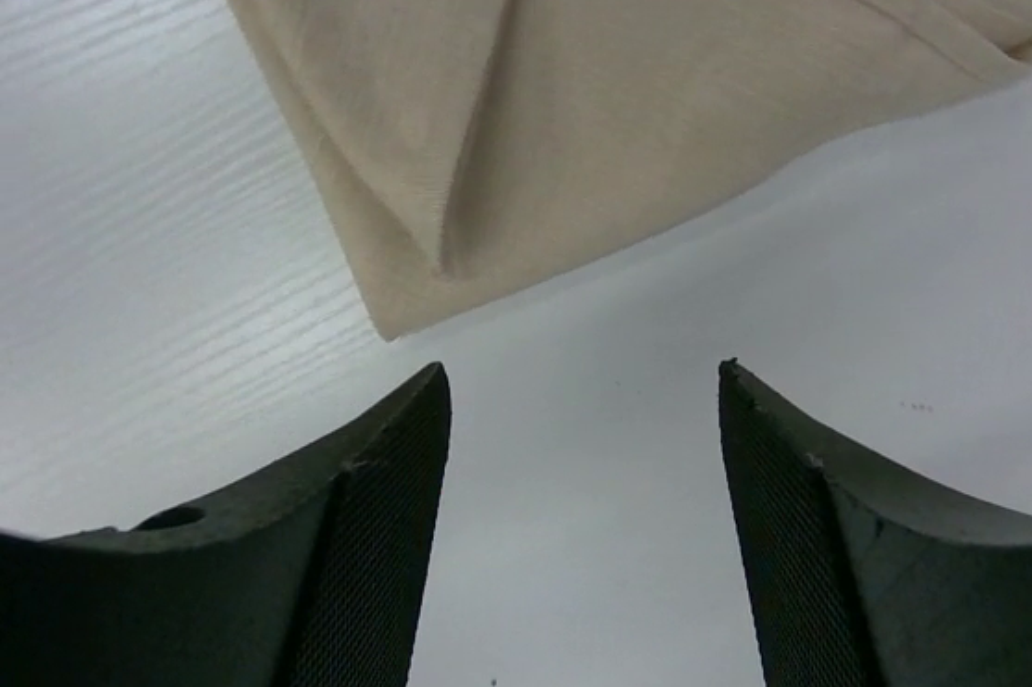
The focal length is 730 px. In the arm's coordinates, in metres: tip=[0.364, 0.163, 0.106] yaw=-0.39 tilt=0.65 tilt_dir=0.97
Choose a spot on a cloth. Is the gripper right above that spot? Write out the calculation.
Cloth: pixel (538, 50)
Going straight down, the gripper lands at: (536, 284)
Gap right in the picture ≈ 0.003 m
Gap up in the picture ≈ 0.072 m
Picture right, in the arm's axes = (cos(yaw), sin(yaw)) = (cos(-0.39), sin(-0.39)) = (0.925, -0.380)
Picture up, in the arm's axes = (-sin(yaw), cos(yaw)) = (0.380, 0.925)
Move = gap right × picture right + gap up × picture up = 0.003 × (0.925, -0.380) + 0.072 × (0.380, 0.925) = (0.030, 0.065) m
New position = tip + move = (0.364, 0.163) + (0.030, 0.065) = (0.394, 0.228) m
Length of the move = √(0.030² + 0.065²) = 0.072 m
Lined up (within 0.02 m)? 0.072 ≥ 0.02, so no
